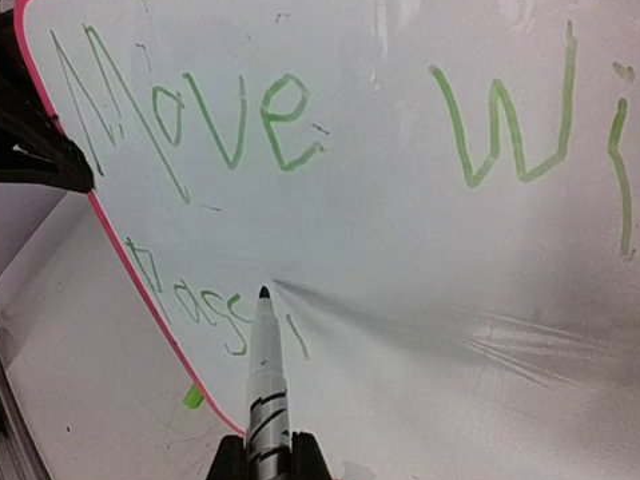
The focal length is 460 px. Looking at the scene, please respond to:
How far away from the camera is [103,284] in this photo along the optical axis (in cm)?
45.0

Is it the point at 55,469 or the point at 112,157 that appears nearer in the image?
the point at 112,157

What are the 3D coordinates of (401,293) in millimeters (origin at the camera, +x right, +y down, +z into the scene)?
(20, 13, 113)

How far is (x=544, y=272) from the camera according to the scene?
8.6cm

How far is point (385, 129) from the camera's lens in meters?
0.087

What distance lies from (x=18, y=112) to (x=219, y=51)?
0.119 metres

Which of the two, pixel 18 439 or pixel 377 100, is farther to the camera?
pixel 18 439

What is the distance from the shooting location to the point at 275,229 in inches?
4.95

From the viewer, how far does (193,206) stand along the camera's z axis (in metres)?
0.143

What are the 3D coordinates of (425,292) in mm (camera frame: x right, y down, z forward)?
(25, 13, 108)

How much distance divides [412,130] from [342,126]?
15mm

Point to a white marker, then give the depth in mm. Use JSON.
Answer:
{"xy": [265, 392], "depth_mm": 105}

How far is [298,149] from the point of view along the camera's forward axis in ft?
0.337

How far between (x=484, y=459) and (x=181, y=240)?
13.2cm

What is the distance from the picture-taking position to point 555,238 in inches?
3.17

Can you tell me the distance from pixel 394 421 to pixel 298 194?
0.093 meters

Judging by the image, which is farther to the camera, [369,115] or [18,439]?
[18,439]

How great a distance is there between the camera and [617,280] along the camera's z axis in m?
0.077
